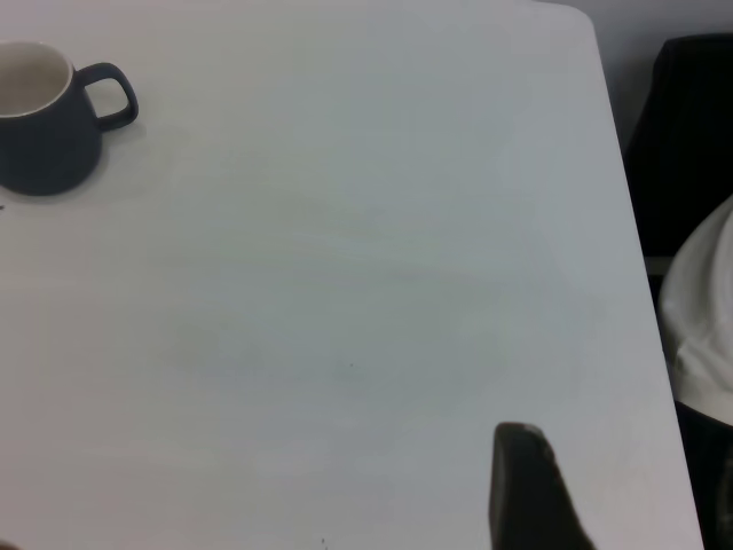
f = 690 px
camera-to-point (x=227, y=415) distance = 0.48 m
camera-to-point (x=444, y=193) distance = 0.59 m
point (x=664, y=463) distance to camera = 0.49 m
